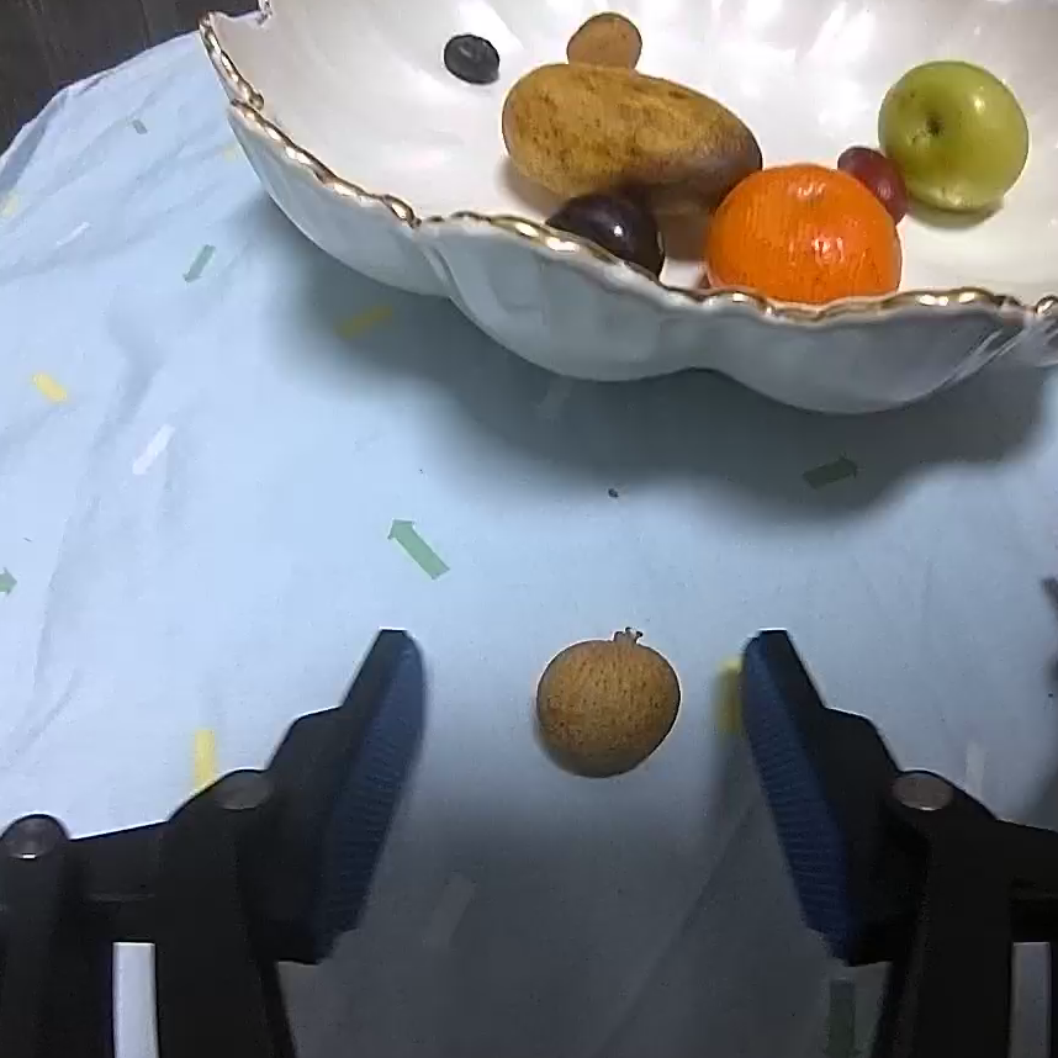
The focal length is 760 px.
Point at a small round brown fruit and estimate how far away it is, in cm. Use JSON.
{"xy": [606, 697], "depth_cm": 11.3}
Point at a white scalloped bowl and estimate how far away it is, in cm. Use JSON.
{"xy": [791, 19], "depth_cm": 26.6}
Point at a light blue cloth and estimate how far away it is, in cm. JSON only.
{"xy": [147, 408], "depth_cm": 16.3}
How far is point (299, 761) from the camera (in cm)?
8.3
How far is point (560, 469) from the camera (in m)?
0.16
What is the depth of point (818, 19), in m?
0.26
